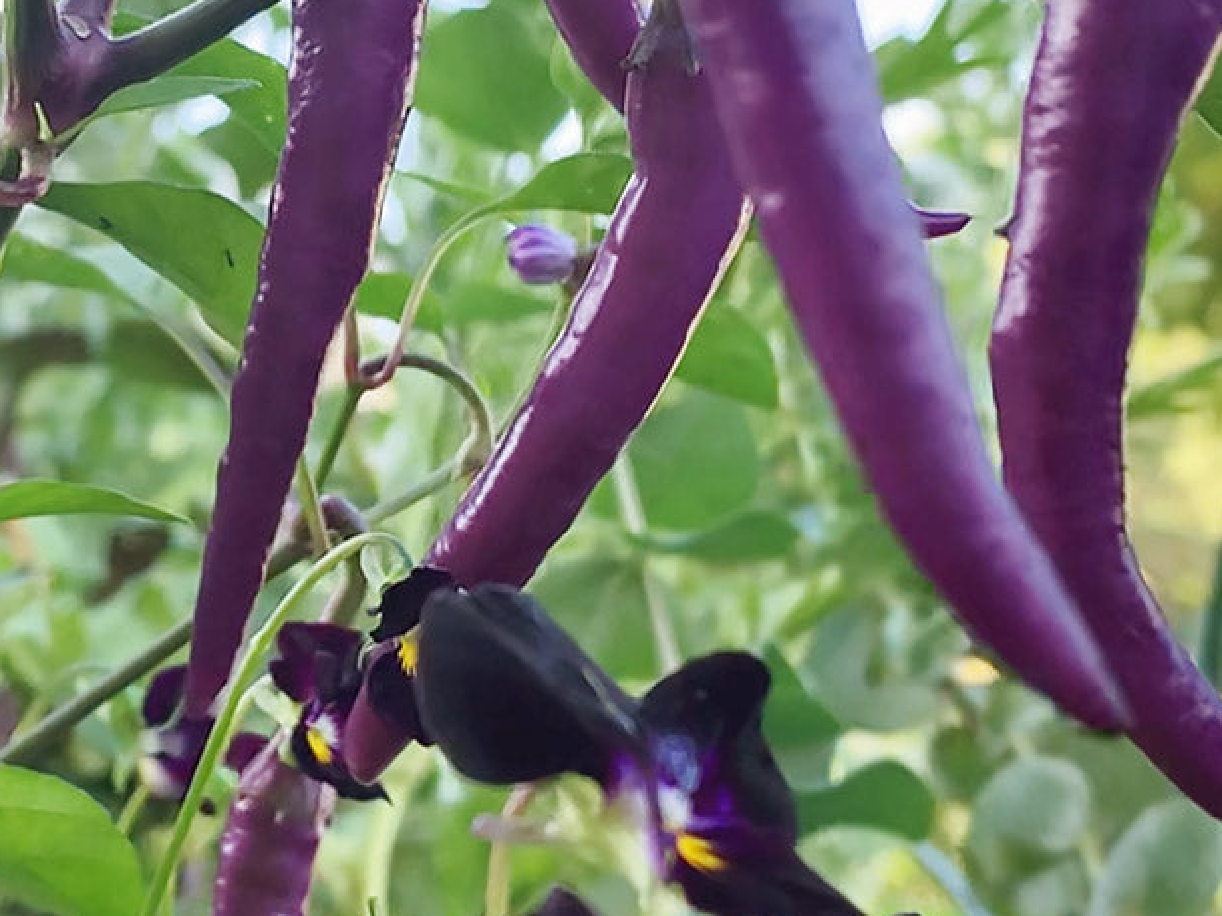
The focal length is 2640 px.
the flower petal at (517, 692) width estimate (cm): 2.3
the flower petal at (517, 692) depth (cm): 24.0
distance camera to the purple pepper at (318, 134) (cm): 27.4
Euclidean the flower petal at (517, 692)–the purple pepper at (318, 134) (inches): 2.7
